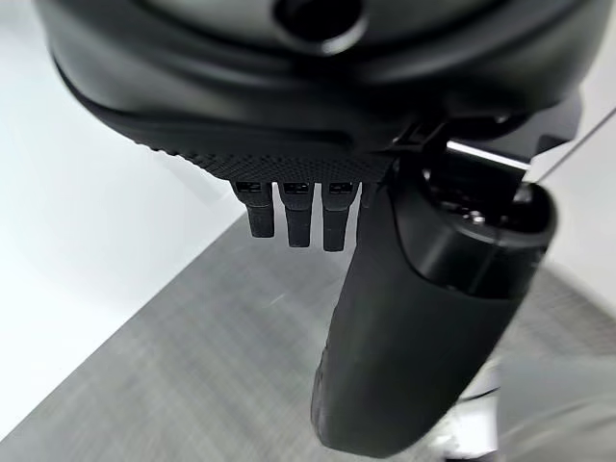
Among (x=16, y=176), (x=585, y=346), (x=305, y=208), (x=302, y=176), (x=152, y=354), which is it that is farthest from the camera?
(x=152, y=354)

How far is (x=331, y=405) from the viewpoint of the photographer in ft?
0.26

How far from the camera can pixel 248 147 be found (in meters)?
0.06

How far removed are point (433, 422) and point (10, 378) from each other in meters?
0.78

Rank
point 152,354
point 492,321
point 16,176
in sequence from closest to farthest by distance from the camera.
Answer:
point 492,321 < point 16,176 < point 152,354

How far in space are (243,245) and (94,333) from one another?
1.166 ft

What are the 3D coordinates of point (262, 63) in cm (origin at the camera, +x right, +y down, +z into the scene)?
(-0.9, -2.7, 4.5)

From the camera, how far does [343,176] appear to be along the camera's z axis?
0.07 m

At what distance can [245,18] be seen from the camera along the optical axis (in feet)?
0.13

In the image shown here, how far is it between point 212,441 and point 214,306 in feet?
0.80

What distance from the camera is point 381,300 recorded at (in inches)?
2.31

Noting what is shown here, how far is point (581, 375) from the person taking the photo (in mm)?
207

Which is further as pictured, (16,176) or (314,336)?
(314,336)

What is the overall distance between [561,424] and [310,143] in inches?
10.31

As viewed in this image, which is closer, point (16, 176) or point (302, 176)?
point (302, 176)

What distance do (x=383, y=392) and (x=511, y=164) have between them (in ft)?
0.18

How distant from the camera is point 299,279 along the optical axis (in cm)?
60.7

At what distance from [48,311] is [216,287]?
0.27 m

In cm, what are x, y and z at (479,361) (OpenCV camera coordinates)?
(3.3, 2.5, 6.1)

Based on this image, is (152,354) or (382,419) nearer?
(382,419)

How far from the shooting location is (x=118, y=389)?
578mm

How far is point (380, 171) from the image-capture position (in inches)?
2.82

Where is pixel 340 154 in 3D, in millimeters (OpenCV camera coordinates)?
(4, -18, 60)
